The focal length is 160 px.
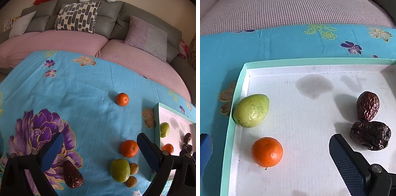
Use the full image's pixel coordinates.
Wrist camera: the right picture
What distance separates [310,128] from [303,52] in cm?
16.0

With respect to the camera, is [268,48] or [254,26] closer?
[268,48]

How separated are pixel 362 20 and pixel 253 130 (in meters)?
0.449

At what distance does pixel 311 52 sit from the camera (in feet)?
0.991

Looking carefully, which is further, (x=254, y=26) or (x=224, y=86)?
(x=254, y=26)

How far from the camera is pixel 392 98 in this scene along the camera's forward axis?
0.796ft

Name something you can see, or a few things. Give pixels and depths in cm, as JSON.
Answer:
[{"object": "green fruit", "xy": [251, 110], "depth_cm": 18.3}]

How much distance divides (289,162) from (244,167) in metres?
0.056

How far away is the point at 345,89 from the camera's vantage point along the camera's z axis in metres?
0.250

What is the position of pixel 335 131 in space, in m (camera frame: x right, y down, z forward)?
(0.051, 0.045, 0.207)

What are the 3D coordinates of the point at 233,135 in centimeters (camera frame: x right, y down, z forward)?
(-7.9, 4.8, 18.2)

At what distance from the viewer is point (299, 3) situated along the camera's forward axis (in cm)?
44.5

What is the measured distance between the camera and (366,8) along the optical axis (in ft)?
1.504

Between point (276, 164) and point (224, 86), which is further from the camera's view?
point (224, 86)

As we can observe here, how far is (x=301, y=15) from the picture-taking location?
412 mm

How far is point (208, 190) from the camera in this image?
0.493 feet

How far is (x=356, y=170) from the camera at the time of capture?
0.252 ft

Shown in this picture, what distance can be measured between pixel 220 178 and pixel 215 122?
84 millimetres
